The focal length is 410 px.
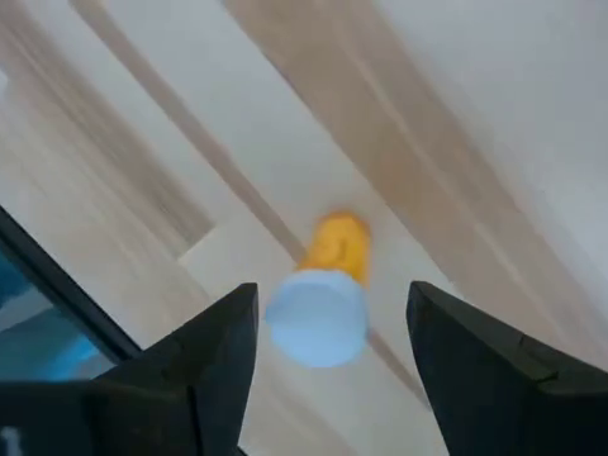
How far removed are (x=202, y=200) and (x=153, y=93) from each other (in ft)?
0.155

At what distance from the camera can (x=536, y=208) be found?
0.501ft

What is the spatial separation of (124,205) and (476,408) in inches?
6.52

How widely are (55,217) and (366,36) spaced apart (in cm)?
16.4

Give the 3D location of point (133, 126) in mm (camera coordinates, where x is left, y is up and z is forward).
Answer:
(71, 42, 172)

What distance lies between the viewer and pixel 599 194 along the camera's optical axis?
0.146 meters

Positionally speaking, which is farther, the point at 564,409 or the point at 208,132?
the point at 208,132

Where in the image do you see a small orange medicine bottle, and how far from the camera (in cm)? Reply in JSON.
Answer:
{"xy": [332, 259], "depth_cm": 12.9}

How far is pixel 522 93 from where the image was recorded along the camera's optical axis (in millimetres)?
139

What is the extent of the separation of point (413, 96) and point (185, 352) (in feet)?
0.385

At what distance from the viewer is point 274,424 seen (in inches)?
8.74

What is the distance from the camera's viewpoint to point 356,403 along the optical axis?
0.671 ft

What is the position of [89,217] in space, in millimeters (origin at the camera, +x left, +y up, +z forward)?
(101, 5, 194)

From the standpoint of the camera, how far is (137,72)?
0.163 metres

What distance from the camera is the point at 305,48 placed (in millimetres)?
147

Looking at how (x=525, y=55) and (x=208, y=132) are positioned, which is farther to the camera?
(x=208, y=132)

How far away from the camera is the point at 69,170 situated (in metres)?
0.186

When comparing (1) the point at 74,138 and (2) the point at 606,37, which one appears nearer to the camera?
(2) the point at 606,37
